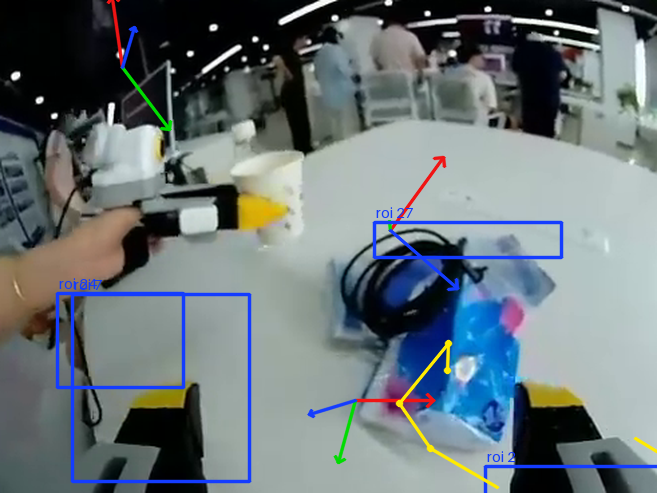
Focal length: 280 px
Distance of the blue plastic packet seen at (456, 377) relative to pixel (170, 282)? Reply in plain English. Approximately 40.2 cm.
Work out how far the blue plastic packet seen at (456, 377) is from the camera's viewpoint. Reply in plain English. I'd say 15.1 cm.
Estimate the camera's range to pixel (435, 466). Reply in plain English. 13.1 cm.
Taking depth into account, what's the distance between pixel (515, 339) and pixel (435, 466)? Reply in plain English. It comes to 11.5 cm.
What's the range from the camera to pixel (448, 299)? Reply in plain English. Somewhere near 19.4 cm.
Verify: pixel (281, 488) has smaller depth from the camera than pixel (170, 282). yes
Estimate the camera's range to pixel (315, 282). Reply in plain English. 31.7 cm, roughly.
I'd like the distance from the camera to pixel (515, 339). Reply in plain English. Somewhere near 17.7 cm.
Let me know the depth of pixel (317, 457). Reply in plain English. I'd estimate 15.5 cm.
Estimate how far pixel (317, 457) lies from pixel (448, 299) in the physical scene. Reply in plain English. My estimate is 15.0 cm.
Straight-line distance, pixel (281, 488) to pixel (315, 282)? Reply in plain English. roughly 21.7 cm
